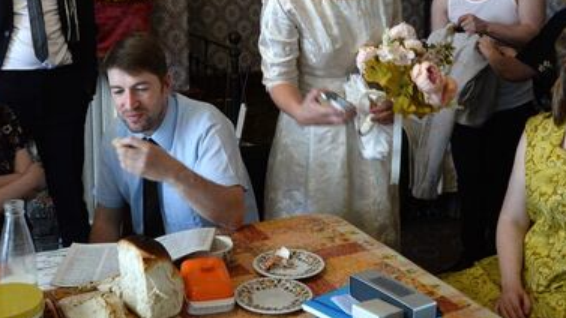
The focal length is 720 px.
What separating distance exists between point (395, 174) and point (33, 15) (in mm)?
1572

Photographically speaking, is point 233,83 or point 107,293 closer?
point 107,293

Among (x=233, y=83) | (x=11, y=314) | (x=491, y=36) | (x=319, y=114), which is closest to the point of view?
(x=11, y=314)

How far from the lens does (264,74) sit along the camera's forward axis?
2.08m

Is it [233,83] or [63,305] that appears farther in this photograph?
[233,83]

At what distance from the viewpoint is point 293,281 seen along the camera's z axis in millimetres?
1525

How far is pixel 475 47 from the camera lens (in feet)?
9.97

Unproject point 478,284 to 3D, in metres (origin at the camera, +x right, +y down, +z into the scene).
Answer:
(0.56, 0.36, 2.13)

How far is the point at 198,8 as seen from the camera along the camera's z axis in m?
4.93

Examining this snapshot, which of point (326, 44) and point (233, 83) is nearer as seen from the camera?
point (326, 44)

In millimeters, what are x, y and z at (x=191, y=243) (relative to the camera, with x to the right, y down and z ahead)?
(-199, 182, 1594)

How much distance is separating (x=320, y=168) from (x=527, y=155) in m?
0.57

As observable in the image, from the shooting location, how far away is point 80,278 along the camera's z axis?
5.06 feet

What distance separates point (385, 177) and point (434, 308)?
80 cm

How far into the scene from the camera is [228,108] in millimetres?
4210

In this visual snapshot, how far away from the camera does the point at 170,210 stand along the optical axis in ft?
6.15

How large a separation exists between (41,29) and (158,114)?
1152mm

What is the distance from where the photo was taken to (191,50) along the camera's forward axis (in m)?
5.07

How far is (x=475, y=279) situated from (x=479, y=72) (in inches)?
47.2

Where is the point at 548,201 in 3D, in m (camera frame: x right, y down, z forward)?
(0.69, 0.11, 1.91)

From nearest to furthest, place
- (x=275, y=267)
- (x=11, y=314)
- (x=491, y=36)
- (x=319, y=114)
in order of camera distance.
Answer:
(x=11, y=314) < (x=275, y=267) < (x=319, y=114) < (x=491, y=36)

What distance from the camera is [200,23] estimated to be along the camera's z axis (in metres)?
4.97

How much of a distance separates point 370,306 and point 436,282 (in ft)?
0.98
